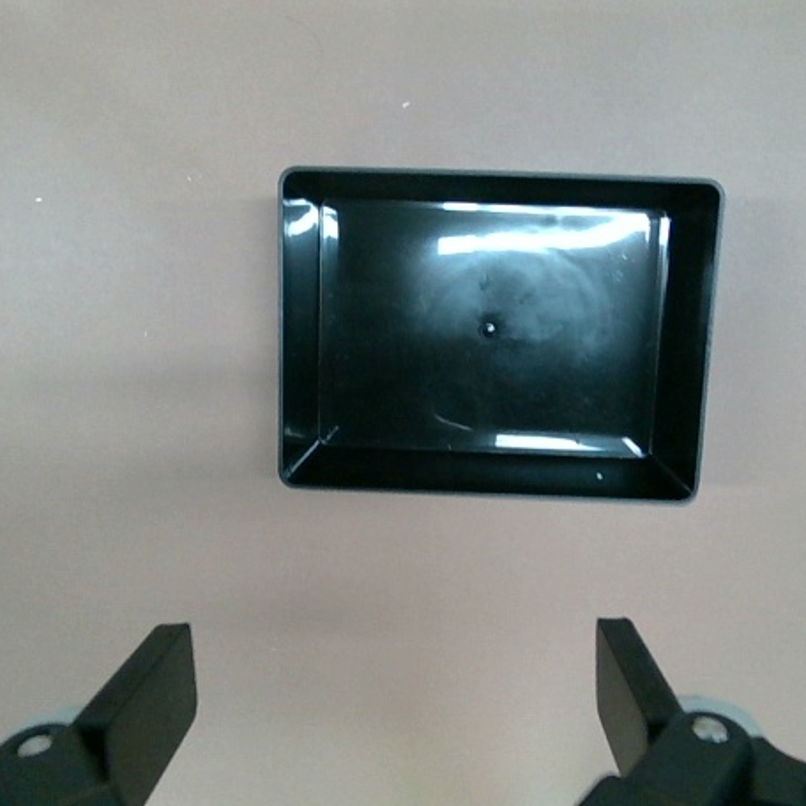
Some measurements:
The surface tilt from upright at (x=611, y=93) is 90°.
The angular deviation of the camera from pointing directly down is 12°.
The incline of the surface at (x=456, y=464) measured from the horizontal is 73°.
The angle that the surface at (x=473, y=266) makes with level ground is 1°.
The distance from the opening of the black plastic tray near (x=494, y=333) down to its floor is 0.063 metres.
